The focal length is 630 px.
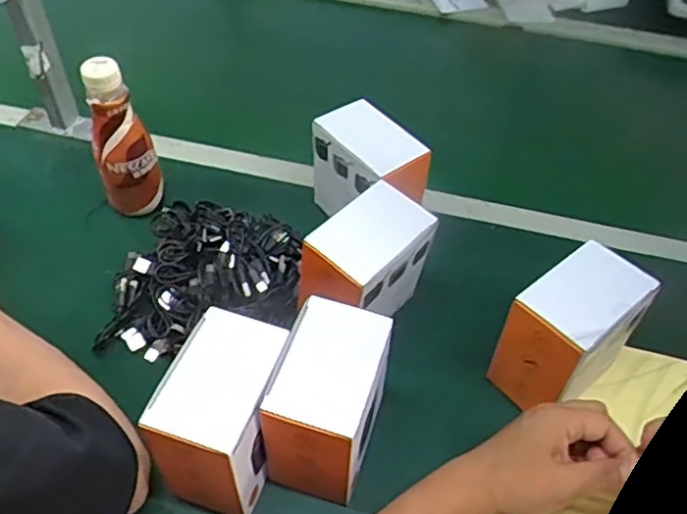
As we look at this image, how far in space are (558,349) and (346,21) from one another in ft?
2.526

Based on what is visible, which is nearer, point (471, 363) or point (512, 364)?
point (512, 364)

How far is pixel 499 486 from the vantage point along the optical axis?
16.32 inches

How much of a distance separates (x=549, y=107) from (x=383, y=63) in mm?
301

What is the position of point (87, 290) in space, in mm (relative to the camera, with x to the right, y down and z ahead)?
(-246, 33, 609)

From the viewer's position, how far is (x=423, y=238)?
0.518 metres

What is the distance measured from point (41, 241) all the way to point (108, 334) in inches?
6.53

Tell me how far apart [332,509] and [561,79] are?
822mm

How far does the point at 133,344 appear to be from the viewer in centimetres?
56.0

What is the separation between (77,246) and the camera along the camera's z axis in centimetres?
64.4

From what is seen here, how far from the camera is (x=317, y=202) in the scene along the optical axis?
0.684m

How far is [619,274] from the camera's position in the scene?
490 millimetres

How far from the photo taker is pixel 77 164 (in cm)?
71.0

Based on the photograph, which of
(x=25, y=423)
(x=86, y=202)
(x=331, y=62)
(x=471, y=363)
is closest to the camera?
(x=25, y=423)

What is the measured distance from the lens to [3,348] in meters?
0.497

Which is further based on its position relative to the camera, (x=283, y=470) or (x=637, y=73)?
(x=637, y=73)

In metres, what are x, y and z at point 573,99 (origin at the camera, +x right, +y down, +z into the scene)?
(0.396, -0.271, 1.089)

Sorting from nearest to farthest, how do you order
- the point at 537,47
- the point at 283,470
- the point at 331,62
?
1. the point at 283,470
2. the point at 537,47
3. the point at 331,62

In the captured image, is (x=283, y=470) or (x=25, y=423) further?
(x=283, y=470)

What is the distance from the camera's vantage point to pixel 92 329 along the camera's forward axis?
0.582 meters

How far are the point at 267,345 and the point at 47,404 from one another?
5.91 inches

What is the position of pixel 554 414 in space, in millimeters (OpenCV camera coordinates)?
(145, 108, 434)

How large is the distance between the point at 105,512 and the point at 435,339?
0.969 ft
